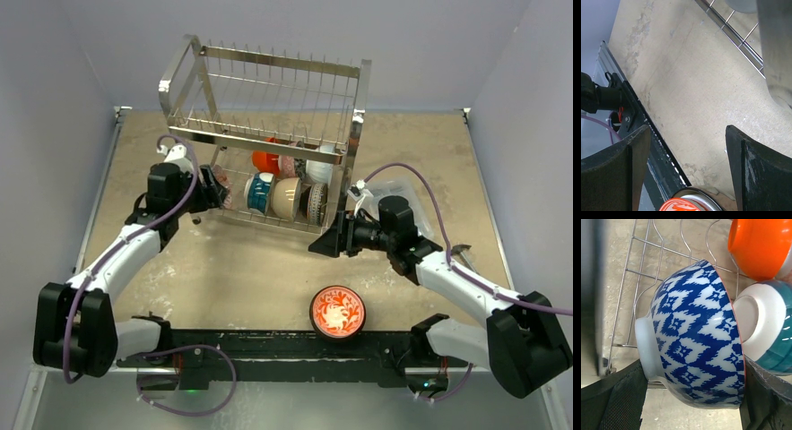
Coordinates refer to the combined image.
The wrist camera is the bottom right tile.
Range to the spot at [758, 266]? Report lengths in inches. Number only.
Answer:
9.0
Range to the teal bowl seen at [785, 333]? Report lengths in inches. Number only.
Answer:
6.6
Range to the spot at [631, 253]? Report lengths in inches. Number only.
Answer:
10.6
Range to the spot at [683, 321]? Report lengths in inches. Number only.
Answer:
4.0
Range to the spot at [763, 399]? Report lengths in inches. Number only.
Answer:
3.4
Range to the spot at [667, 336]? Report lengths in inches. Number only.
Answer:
4.2
